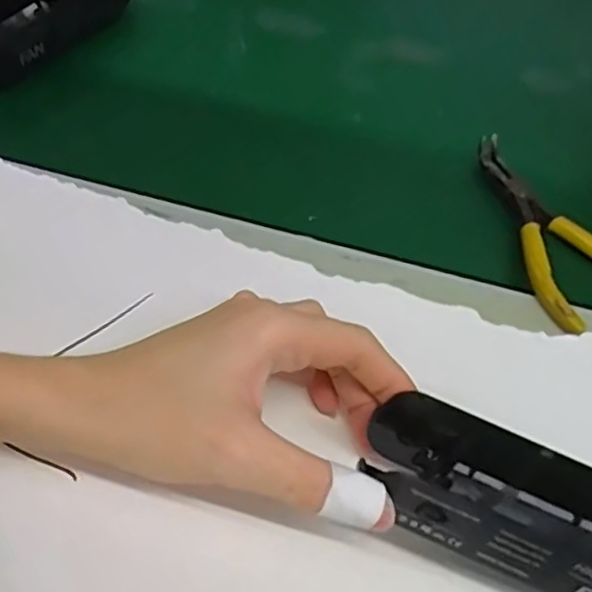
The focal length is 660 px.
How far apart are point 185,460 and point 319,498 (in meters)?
0.044

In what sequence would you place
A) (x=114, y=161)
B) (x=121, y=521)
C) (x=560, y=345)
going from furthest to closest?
(x=114, y=161), (x=560, y=345), (x=121, y=521)

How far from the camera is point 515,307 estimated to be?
1.067 ft

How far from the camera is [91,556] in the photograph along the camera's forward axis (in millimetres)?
218

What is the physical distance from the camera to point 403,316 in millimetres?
304

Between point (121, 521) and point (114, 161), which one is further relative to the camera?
point (114, 161)

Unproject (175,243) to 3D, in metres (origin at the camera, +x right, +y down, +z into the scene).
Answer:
(-0.056, -0.022, 0.301)

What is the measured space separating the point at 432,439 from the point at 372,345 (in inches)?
1.61

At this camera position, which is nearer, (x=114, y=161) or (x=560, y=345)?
(x=560, y=345)

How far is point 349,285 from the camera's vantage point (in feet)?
0.998

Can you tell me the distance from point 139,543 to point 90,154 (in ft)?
0.827

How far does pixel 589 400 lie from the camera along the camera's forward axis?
291 mm

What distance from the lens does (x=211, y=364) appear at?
20.9cm

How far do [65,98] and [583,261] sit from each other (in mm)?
291

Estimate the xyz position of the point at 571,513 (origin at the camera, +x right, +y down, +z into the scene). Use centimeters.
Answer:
(10.0, 8.2, 24.9)

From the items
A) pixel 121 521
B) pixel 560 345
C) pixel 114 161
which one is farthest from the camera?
pixel 114 161

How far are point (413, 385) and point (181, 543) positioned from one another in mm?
101

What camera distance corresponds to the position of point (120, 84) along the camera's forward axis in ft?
1.312

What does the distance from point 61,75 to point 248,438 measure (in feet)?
0.924

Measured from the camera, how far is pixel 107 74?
39.8 centimetres

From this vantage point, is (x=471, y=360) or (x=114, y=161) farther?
(x=114, y=161)

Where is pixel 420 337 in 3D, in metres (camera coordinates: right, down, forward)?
(0.053, 0.020, 0.303)

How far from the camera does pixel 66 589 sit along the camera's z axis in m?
0.209
